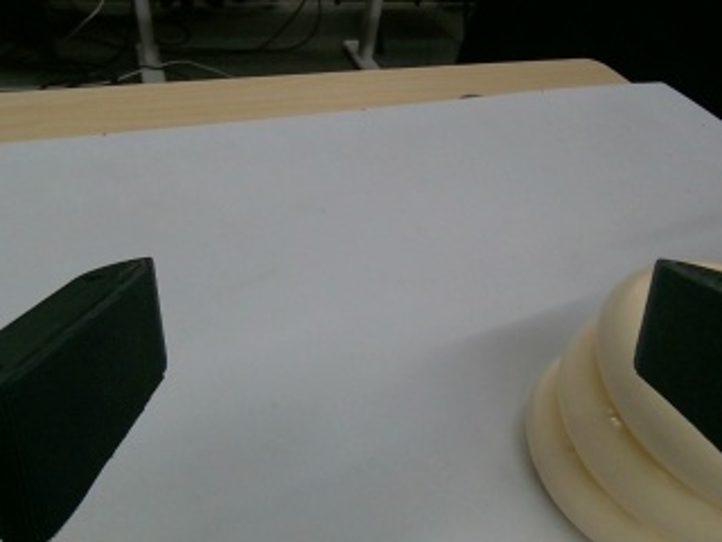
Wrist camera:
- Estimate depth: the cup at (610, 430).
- 178 millimeters
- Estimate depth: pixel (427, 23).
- 2109 millimeters
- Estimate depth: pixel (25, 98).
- 384 millimeters
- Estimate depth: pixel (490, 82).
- 534 millimeters
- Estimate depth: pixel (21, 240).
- 270 millimeters
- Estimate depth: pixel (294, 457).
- 217 millimeters
